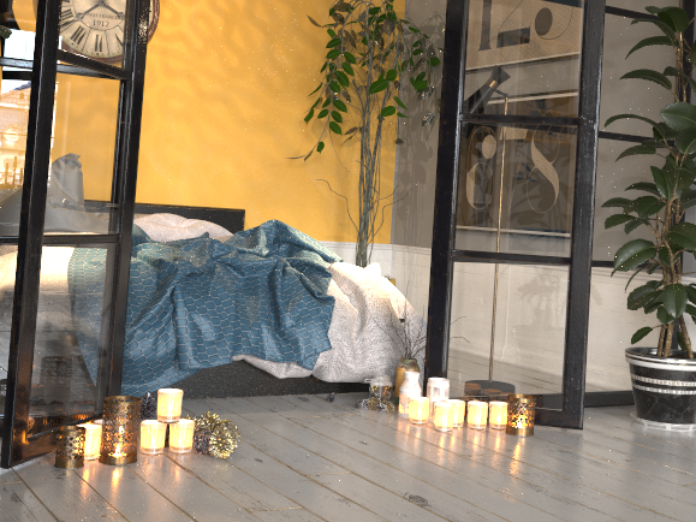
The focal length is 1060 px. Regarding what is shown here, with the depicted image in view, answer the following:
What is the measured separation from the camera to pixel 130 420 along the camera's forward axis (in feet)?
10.8

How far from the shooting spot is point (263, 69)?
678 cm

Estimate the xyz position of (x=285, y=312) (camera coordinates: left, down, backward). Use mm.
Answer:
(257, 208, -4465)

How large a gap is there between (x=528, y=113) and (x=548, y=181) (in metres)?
0.28

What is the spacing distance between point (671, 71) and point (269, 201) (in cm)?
308

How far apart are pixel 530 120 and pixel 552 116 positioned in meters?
0.09

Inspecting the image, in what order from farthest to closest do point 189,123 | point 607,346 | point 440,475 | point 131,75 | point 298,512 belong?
point 189,123, point 607,346, point 131,75, point 440,475, point 298,512

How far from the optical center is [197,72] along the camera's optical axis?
6.57m

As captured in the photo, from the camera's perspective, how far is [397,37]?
6752 millimetres

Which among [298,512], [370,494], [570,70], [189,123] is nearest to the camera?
[298,512]

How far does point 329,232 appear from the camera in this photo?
23.3 ft

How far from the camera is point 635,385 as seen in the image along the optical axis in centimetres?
443

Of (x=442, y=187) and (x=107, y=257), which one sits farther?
(x=442, y=187)

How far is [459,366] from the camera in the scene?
4.33m

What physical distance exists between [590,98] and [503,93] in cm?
35

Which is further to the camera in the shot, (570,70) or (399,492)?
(570,70)

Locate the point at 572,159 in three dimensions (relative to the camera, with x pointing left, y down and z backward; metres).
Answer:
(-0.89, -0.40, -4.17)

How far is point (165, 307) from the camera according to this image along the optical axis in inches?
168

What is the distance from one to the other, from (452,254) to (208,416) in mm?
1246

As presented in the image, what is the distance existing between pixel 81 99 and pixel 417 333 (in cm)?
208

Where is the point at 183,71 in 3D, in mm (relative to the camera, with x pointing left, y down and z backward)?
(1016, -1168, -6526)

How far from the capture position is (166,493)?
119 inches

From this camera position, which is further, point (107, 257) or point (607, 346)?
point (607, 346)
